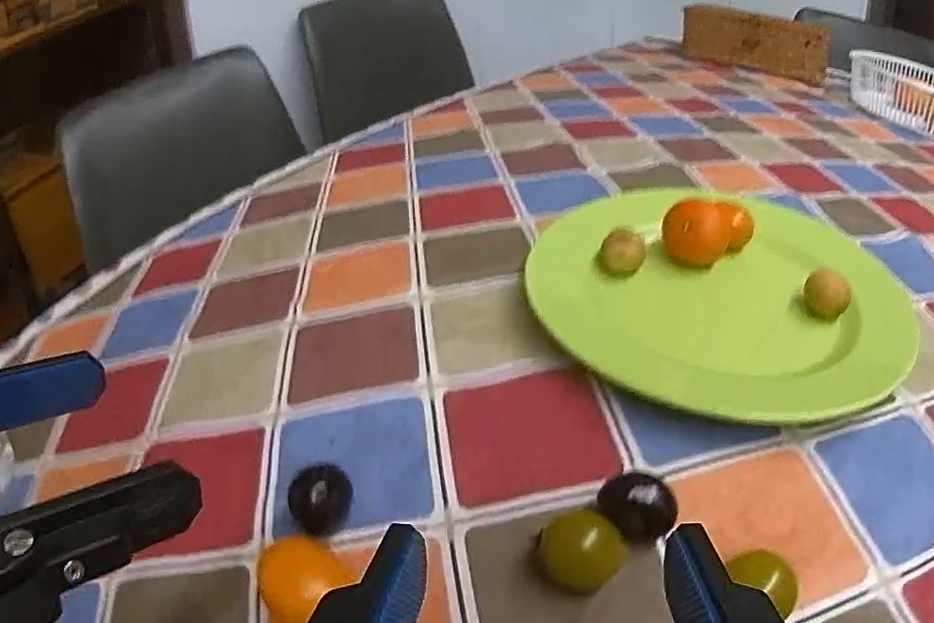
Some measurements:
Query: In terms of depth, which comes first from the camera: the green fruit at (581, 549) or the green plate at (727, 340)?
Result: The green fruit is closest.
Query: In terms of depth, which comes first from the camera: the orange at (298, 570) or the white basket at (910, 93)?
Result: The orange is closest.
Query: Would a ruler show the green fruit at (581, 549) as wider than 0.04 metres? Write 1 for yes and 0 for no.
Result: 0
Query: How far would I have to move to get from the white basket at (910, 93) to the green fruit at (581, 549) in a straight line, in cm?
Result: The distance is about 83.1 centimetres.
